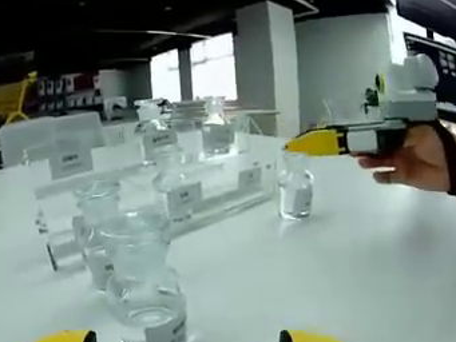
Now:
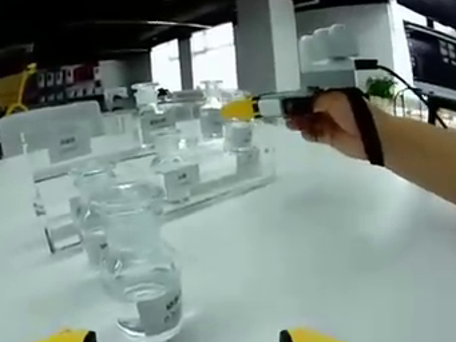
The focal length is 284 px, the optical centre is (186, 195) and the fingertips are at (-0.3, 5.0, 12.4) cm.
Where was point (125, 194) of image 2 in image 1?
[132, 224]
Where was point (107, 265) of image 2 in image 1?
[113, 288]
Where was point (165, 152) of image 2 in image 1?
[167, 170]
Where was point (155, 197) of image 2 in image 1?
[163, 228]
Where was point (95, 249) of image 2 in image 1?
[100, 270]
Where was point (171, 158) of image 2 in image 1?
[174, 175]
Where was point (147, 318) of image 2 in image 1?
out of view
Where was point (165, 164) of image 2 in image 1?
[167, 183]
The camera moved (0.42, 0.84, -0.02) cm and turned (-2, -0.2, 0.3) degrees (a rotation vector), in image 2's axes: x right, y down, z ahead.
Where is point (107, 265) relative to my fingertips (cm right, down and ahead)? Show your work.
In image 1: (113, 288)
Lens distortion: too large to triangulate
Depth ~ 14.4 cm
Right of the camera ~ -4.2 cm
Down from the camera ~ 3.7 cm
Offset = (right, down, depth) - fingertips = (-4.2, 3.7, 14.4) - (-0.3, 5.0, 12.4) = (-3.9, -1.3, 2.0) cm
Between the fingers? no
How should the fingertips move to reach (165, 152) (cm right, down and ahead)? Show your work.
In image 1: (167, 170)
Lens distortion: small
Without the rotation = (167, 170) rotated by (2, 0.2, -0.3) degrees = (168, 160)
Disparity in y = 160 - 152 = 8 px, too small to triangulate
Depth ~ 33.3 cm
Right of the camera = (x - centre x) * depth / focal length = (165 - 186) * 33.3 / 284 = -2.5 cm
Down from the camera = (y - centre y) * depth / focal length = (152 - 195) * 33.3 / 284 = -5.0 cm
Offset = (right, down, depth) - fingertips = (-2.5, -5.0, 33.3) - (-0.3, 5.0, 12.4) = (-2.2, -10.0, 20.9) cm
Between the fingers? no
